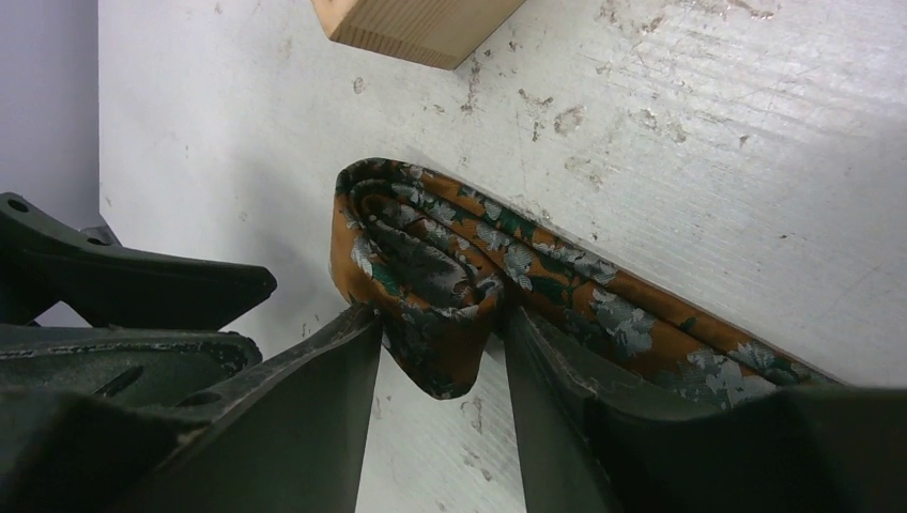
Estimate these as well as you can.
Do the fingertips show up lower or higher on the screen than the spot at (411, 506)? The fingertips are higher in the camera image.
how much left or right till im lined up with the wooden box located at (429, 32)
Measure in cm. Should be 0.3 centimeters left.
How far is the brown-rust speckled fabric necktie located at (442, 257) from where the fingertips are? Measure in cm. Distance is 1.9 centimeters.
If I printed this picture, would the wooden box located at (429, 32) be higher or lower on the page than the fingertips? The wooden box located at (429, 32) is higher in the picture.
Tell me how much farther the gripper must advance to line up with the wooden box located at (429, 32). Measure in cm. Close to 5.9 centimeters.
